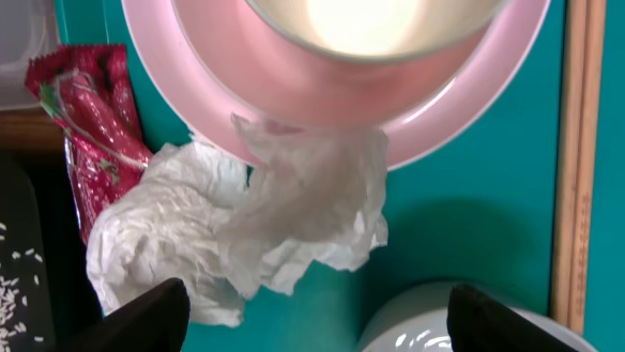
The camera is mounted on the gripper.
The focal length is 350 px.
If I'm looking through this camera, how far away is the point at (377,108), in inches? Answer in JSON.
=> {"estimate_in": 5.7}
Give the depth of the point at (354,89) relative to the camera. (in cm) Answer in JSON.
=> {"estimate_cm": 16.1}
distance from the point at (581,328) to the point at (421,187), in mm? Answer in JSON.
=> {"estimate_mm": 106}
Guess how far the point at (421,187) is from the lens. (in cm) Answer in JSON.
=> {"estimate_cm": 17.4}
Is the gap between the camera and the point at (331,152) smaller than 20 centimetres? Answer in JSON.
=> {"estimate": true}
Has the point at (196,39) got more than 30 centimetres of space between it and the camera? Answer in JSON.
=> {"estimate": false}
